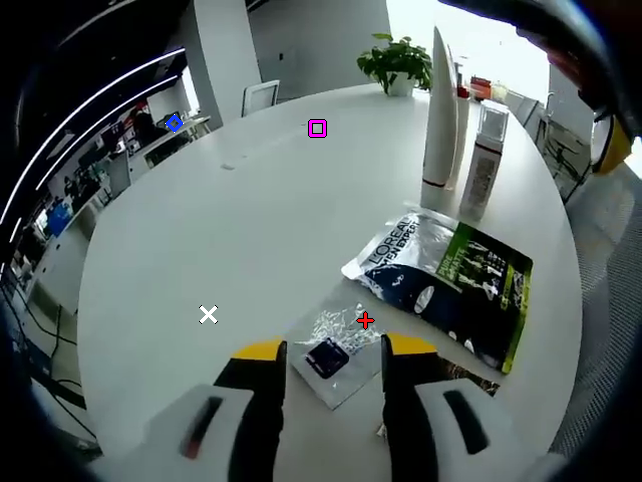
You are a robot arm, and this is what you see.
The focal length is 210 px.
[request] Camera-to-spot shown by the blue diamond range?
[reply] I'd say 235.1 cm.
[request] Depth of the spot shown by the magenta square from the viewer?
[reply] It's roughly 45.8 cm from the lens.
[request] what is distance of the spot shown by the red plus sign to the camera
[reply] 14.0 cm from the camera.
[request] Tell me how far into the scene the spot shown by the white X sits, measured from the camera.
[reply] Around 15.6 cm.
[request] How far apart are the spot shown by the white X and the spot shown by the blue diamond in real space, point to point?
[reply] About 374.3 cm apart.
